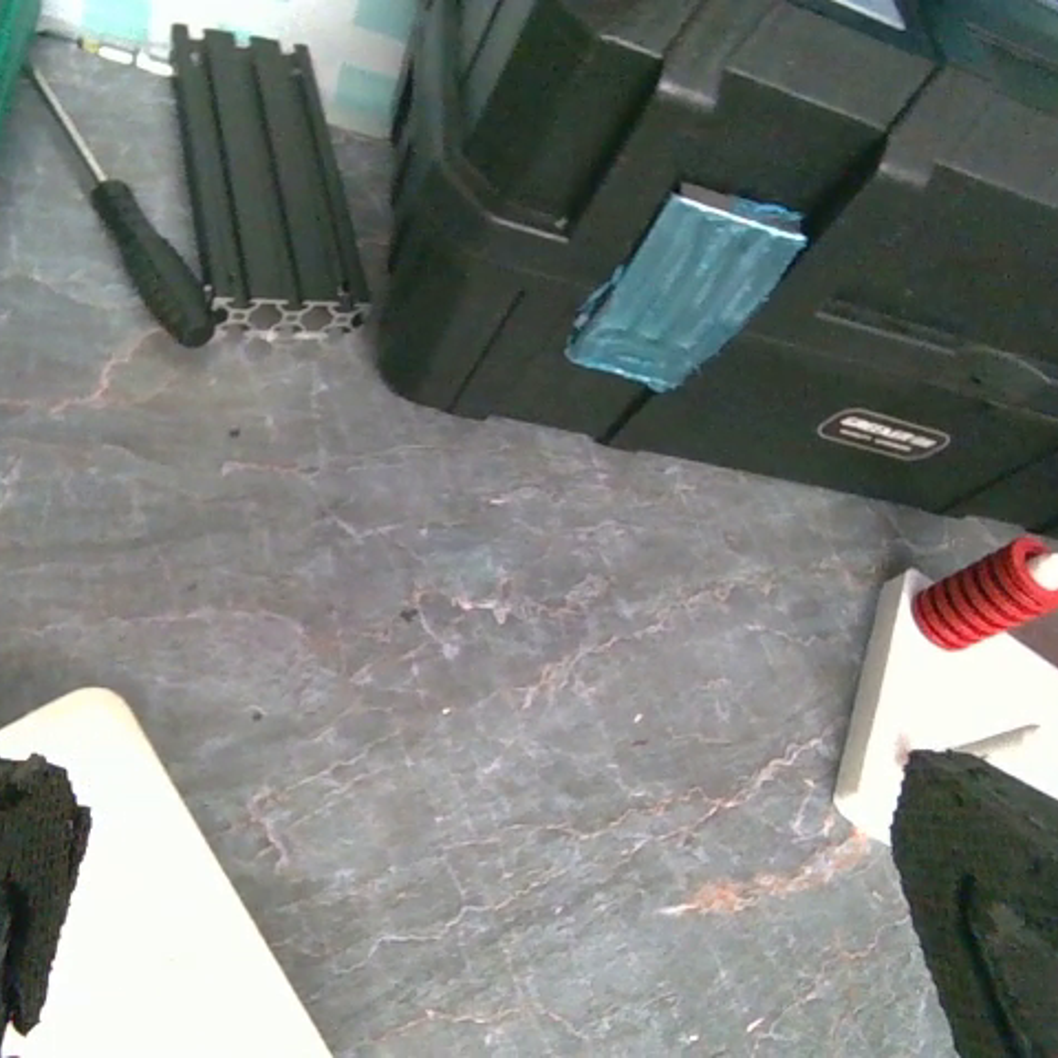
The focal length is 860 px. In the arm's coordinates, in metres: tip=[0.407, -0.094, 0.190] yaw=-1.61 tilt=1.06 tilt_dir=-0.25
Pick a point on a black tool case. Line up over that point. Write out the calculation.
Black tool case: at (966, 342)
Going straight down, the gripper lands at: (278, 991)
Offset right in the image ≈ 0.197 m
Offset up in the image ≈ 0.200 m
Image right, in the arm's axes = (cos(yaw), sin(yaw)) = (cos(-1.61), sin(-1.61)) = (-0.039, -0.999)
Image up, in the arm's axes = (-sin(yaw), cos(yaw)) = (0.999, -0.039)
Move = offset right × image right + offset up × image up = 0.197 × (-0.039, -0.999) + 0.200 × (0.999, -0.039) = (0.192, -0.205) m
Target = tip + move = (0.407, -0.094) + (0.192, -0.205) = (0.599, -0.299) m
Length of the move = √(0.192² + (-0.205)²) = 0.281 m
Lined up before moving (within 0.02 m)? 0.281 ≥ 0.02, so no
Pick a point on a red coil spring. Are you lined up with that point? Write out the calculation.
Red coil spring: at (990, 596)
Going straight down, the gripper lands at: (278, 991)
Offset right in the image ≈ 0.255 m
Offset up in the image ≈ 0.143 m
Image right, in the arm's axes = (cos(yaw), sin(yaw)) = (cos(-1.61), sin(-1.61)) = (-0.039, -0.999)
Image up, in the arm's axes = (-sin(yaw), cos(yaw)) = (0.999, -0.039)
Move = offset right × image right + offset up × image up = 0.255 × (-0.039, -0.999) + 0.143 × (0.999, -0.039) = (0.133, -0.260) m
Target = tip + move = (0.407, -0.094) + (0.133, -0.260) = (0.540, -0.354) m
Length of the move = √(0.133² + (-0.260)²) = 0.292 m
Lined up (within 0.02 m)? 0.292 ≥ 0.02, so no
